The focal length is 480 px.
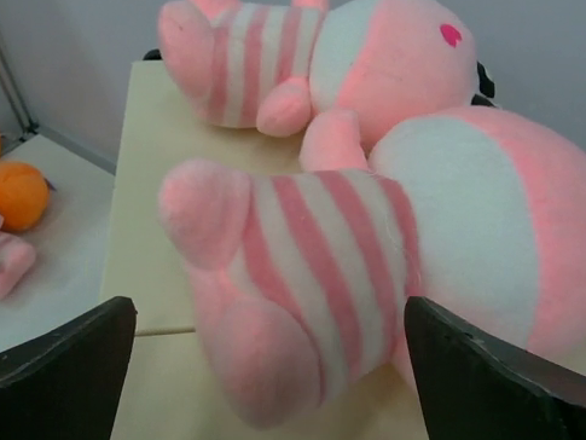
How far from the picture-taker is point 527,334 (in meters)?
0.151

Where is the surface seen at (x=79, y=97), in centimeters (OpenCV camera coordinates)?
(-38.3, -21.9, 84.5)

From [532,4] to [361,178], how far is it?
29.4cm

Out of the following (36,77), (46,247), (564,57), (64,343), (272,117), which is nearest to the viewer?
(64,343)

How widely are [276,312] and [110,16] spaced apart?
66.1 centimetres

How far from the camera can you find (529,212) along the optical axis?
0.508 ft

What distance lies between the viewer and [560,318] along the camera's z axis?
6.01 inches

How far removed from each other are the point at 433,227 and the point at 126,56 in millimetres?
657

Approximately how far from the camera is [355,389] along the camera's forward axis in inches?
7.65

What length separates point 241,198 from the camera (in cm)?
16.8

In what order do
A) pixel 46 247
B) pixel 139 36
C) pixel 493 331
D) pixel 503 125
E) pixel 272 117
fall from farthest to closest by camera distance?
pixel 46 247, pixel 139 36, pixel 272 117, pixel 503 125, pixel 493 331

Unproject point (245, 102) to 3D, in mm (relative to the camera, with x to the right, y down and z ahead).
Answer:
(-26, -64, 262)

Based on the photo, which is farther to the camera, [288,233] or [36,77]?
[36,77]

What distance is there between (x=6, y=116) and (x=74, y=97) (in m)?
0.228

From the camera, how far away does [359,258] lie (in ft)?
0.513

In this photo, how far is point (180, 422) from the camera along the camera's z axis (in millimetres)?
180

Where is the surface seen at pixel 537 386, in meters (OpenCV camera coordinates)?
(0.041, 0.028, 0.079)

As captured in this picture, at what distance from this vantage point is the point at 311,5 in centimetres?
29.7

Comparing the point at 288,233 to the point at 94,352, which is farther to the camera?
the point at 288,233

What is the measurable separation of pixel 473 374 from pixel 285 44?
204 mm

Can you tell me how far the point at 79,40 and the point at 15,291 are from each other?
403 millimetres

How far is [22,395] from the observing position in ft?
0.264

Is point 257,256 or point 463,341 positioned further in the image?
point 257,256
